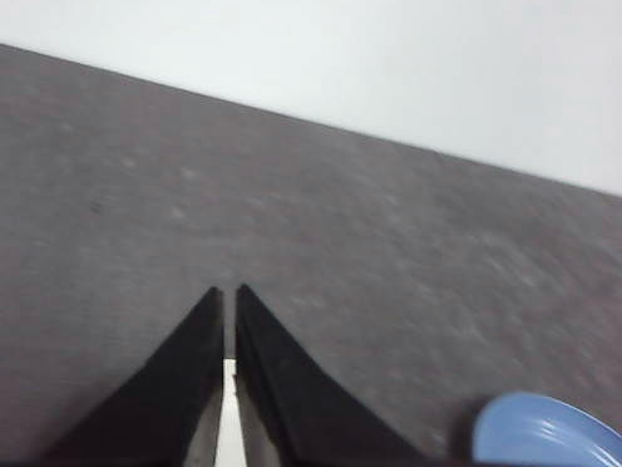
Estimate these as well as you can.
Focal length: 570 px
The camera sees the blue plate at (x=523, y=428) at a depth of 451 millimetres.
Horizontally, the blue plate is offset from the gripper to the right.
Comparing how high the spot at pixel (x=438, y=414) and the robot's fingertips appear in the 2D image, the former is lower.
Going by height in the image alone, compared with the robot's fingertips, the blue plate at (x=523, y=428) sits lower.
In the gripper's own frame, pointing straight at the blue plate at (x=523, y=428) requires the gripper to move down.
